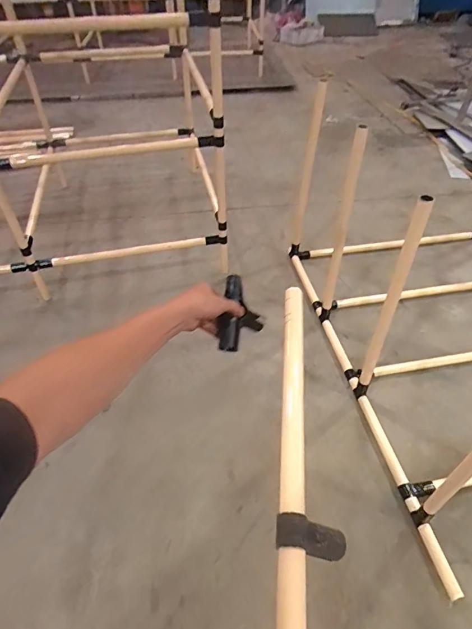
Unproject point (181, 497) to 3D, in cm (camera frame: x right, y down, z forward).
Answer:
(-13.1, 44.4, 99.5)

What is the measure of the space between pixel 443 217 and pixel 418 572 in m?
1.47

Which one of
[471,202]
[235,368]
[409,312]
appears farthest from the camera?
[471,202]

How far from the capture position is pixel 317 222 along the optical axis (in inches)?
71.76

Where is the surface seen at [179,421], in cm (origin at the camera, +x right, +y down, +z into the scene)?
(-16.1, 30.4, 116.1)

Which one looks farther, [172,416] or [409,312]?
[409,312]

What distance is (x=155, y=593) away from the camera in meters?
0.84

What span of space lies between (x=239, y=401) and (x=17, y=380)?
33.56 inches

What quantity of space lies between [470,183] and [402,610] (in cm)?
195.1

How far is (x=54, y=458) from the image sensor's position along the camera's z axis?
1.04 m

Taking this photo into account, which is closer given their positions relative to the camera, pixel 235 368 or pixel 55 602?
pixel 55 602

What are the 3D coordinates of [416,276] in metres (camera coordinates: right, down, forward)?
(0.670, -0.141, 1.524)

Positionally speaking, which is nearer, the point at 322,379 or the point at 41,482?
the point at 41,482

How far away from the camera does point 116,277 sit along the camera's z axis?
1.57m

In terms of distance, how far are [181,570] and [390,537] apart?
46.2 cm

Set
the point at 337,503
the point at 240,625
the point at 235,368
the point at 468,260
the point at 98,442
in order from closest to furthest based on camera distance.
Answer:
the point at 240,625, the point at 337,503, the point at 98,442, the point at 235,368, the point at 468,260

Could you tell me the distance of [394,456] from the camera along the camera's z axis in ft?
3.41

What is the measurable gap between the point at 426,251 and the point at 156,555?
4.571 feet

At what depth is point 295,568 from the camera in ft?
1.32

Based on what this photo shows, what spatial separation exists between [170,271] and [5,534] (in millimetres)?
1003

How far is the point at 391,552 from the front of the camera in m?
0.89

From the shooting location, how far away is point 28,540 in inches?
35.03

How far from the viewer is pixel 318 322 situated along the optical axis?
1.39m
